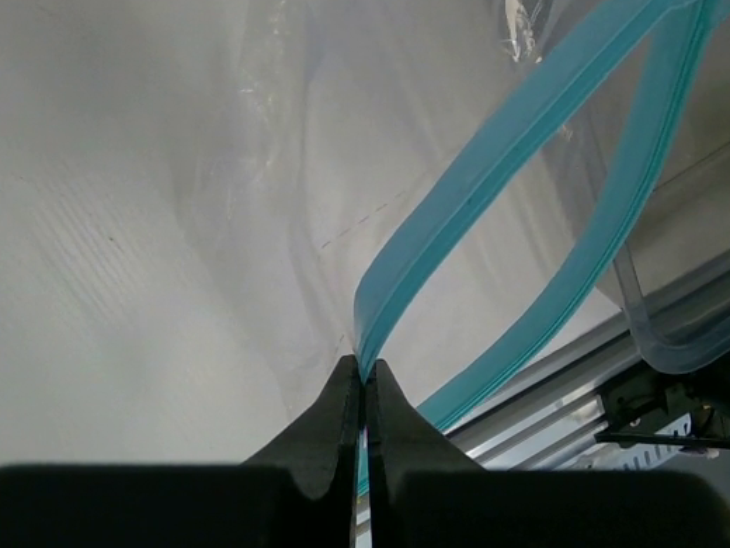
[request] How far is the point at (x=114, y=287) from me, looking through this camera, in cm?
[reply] 30.4 centimeters.
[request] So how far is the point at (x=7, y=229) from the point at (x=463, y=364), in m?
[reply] 0.287 meters.
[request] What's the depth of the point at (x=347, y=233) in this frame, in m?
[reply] 0.331 meters.
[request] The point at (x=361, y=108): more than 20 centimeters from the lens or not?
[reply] Yes.
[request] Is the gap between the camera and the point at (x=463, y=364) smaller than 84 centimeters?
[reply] Yes.
